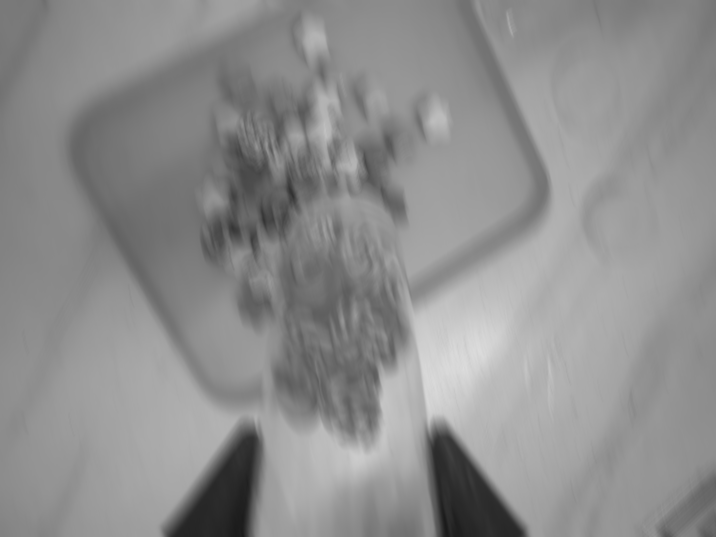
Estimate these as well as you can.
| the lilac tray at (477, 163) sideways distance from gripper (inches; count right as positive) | 4.3 |
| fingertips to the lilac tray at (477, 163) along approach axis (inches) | 7.4 |
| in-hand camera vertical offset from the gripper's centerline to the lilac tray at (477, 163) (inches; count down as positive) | -2.0 |
